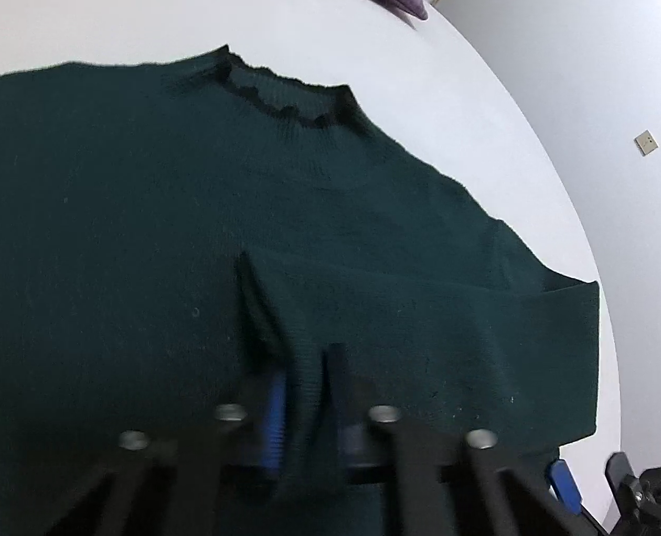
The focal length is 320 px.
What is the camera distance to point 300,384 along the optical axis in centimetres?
10.2

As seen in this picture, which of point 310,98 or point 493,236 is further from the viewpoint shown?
point 493,236

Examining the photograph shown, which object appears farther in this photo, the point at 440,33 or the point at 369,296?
the point at 440,33

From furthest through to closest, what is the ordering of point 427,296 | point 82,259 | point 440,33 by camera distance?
point 440,33
point 427,296
point 82,259

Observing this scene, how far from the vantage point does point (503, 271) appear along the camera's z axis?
0.717 feet

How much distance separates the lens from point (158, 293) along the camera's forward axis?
0.101 metres

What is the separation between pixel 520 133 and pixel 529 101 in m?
1.017

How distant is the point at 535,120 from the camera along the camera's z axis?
43.40 inches

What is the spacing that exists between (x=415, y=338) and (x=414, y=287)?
0.087 ft

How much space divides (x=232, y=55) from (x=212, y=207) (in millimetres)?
119

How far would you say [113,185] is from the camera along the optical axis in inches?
4.10

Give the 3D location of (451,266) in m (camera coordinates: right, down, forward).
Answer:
(0.076, -0.001, 0.191)

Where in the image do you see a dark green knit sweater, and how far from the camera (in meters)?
(147, 230), 0.107 meters

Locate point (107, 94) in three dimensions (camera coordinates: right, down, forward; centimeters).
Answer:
(-11.1, -9.0, 11.6)

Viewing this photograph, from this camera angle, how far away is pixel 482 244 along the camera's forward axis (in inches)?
8.47

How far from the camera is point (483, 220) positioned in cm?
22.6

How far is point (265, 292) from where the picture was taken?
0.385 ft

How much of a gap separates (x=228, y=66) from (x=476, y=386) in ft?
0.768
